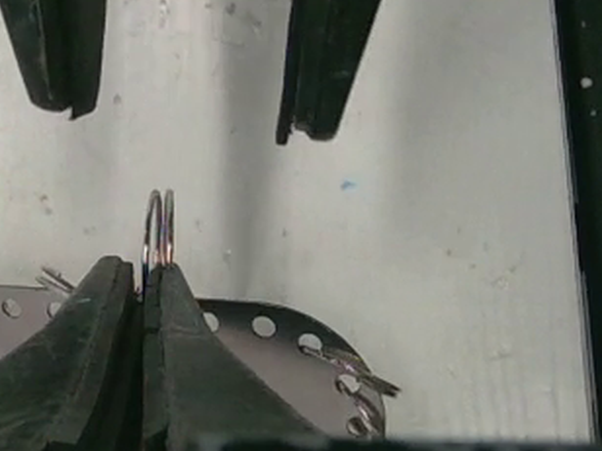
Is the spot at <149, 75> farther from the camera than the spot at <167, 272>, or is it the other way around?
the spot at <149, 75>
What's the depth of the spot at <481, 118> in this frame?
around 215 millimeters
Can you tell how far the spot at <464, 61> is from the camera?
around 218 millimeters
